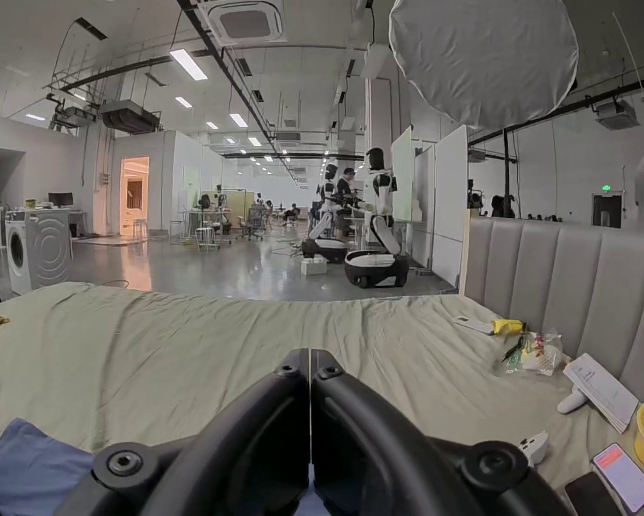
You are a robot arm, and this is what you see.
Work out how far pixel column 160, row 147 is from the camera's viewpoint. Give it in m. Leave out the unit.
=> 5.94
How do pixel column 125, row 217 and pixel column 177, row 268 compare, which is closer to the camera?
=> pixel column 177, row 268
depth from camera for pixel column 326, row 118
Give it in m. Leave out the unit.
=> 7.26
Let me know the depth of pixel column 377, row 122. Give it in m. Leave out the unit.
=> 5.65
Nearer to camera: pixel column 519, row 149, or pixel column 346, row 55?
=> pixel column 346, row 55
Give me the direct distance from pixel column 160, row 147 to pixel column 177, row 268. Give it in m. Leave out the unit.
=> 4.44
